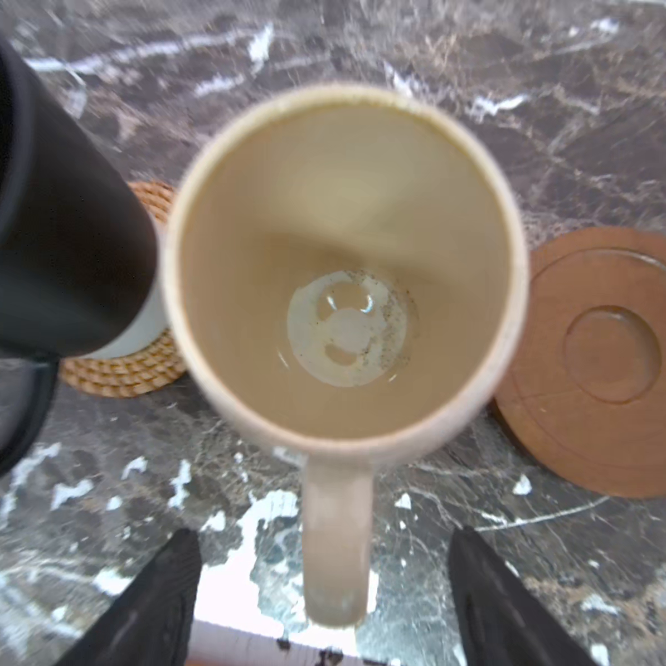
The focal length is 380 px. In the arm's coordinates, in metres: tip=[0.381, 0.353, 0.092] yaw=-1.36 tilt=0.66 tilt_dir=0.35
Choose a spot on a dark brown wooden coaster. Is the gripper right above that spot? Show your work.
Dark brown wooden coaster: pixel (627, 395)
Where the gripper would land: (316, 548)
Offset right in the image ≈ 0.126 m
Offset up in the image ≈ 0.036 m
Image right, in the arm's axes = (cos(yaw), sin(yaw)) = (cos(-1.36), sin(-1.36)) = (0.209, -0.978)
Image up, in the arm's axes = (-sin(yaw), cos(yaw)) = (0.978, 0.209)
Move = offset right × image right + offset up × image up = 0.126 × (0.209, -0.978) + 0.036 × (0.978, 0.209) = (0.062, -0.116) m
New position = tip + move = (0.381, 0.353) + (0.062, -0.116) = (0.443, 0.237) m
Length of the move = √(0.062² + (-0.116)²) = 0.132 m
Lined up (within 0.02 m)? 0.132 ≥ 0.02, so no
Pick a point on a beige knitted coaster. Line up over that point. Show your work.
Beige knitted coaster: pixel (132, 374)
Where the gripper would land: (316, 548)
Offset right in the image ≈ -0.099 m
Offset up in the image ≈ 0.048 m
Image right, in the arm's axes = (cos(yaw), sin(yaw)) = (cos(-1.36), sin(-1.36)) = (0.209, -0.978)
Image up, in the arm's axes = (-sin(yaw), cos(yaw)) = (0.978, 0.209)
Move = offset right × image right + offset up × image up = -0.099 × (0.209, -0.978) + 0.048 × (0.978, 0.209) = (0.026, 0.107) m
New position = tip + move = (0.381, 0.353) + (0.026, 0.107) = (0.407, 0.460) m
Length of the move = √(0.026² + 0.107²) = 0.110 m
Already lined up (within 0.02 m)? 0.110 ≥ 0.02, so no
